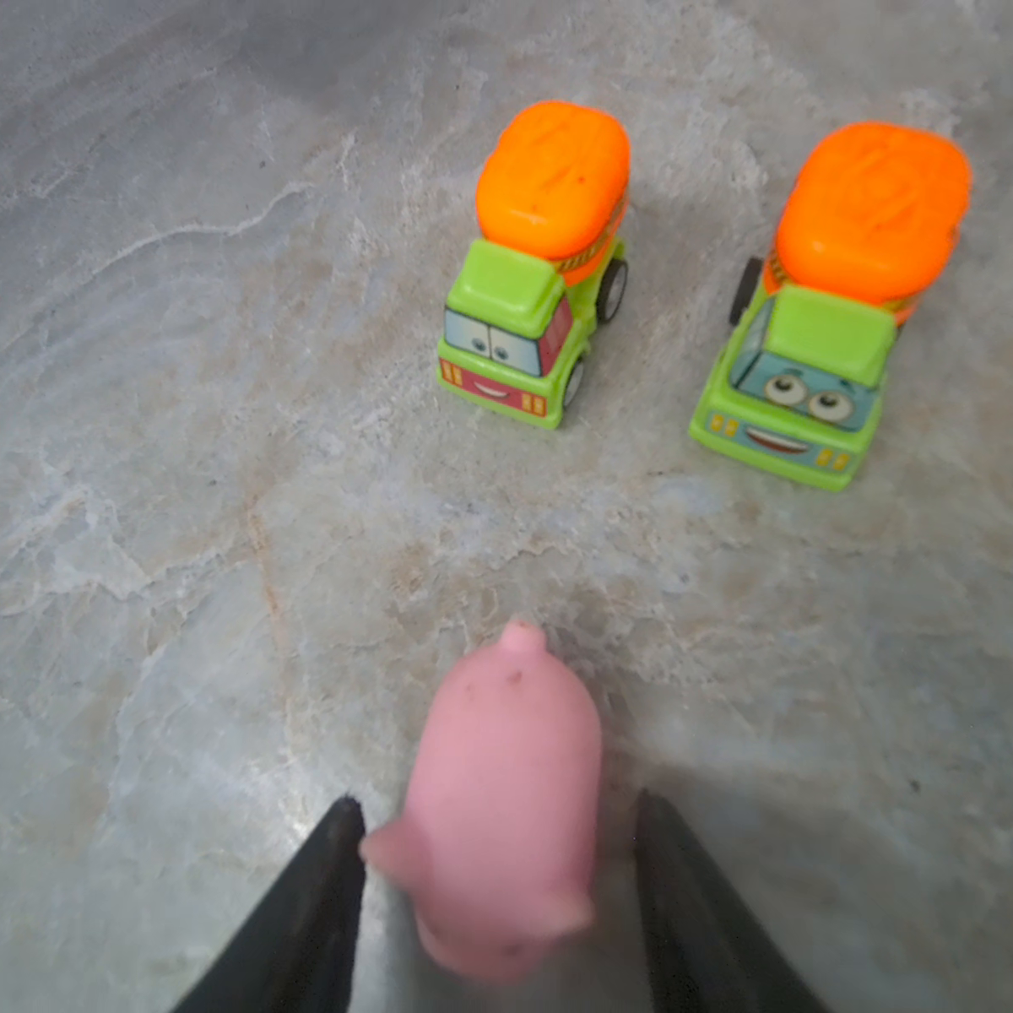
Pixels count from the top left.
the green roof at (838, 335) measured width = 11 millimeters
the pink pig at (484, 849) distance from the green roof at (838, 335) = 90 millimeters
